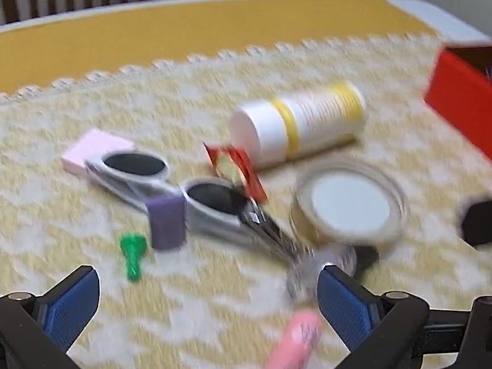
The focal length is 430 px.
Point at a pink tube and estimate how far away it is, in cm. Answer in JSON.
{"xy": [291, 352], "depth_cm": 18.9}
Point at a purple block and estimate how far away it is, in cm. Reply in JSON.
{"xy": [167, 222], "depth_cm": 24.3}
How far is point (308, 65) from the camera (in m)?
0.442
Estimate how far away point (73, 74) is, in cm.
41.0
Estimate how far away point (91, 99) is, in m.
0.376
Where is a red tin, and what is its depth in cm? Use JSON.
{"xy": [482, 110], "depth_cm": 32.9}
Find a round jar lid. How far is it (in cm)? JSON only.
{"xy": [351, 204], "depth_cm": 26.1}
